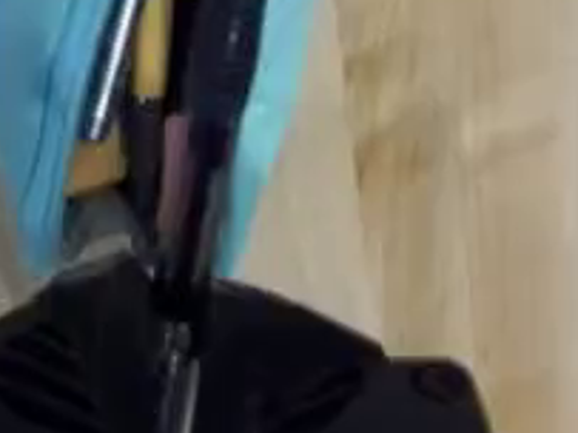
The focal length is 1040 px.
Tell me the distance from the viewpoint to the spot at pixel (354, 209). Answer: 0.404 meters
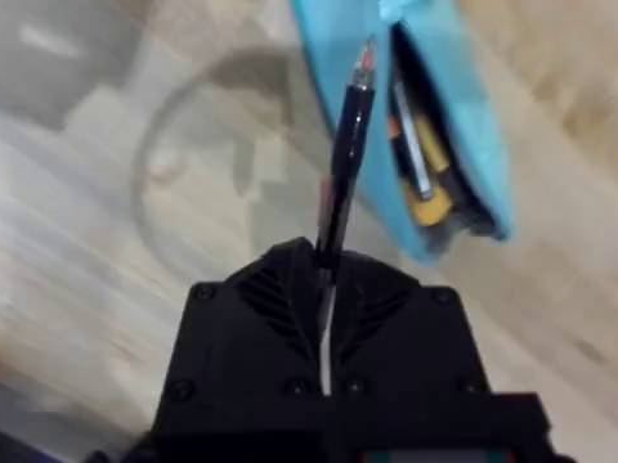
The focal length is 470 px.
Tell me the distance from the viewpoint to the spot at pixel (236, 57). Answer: 0.299 meters
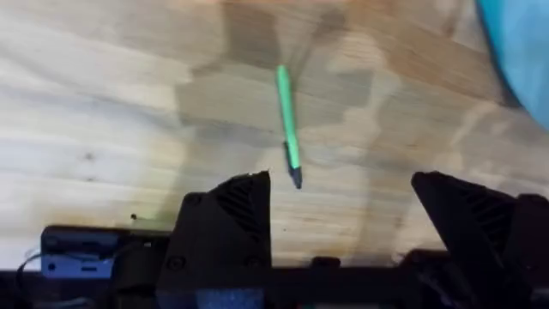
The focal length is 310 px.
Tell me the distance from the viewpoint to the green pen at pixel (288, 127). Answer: 0.318 meters
